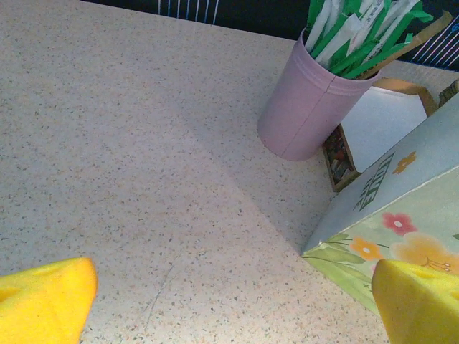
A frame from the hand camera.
Operator: How far forward until the jaws are level with the smooth pink tapered cup? [millimetres] A rough figure will do. Number only.
Robot: 263
Operator: What lateral offset do the fingertips have to make up to be aligned with the smooth pink tapered cup? [millimetres] A rough figure will do. Number only. Use signs: + is right.
Robot: 90
